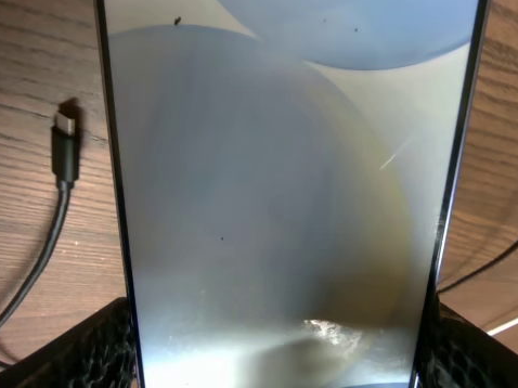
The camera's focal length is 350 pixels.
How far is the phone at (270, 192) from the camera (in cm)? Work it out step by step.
Physical size: about 7.4 cm
Opposite edges: (116, 192), (454, 192)
Size in pixels = 454 - 116 = 338 px
Depth = focal length * physical size / size in pixels = 350 * 7.4 / 338 = 7.7 cm
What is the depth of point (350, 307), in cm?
8.4
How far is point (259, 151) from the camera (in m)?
0.071
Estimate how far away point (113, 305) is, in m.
0.085
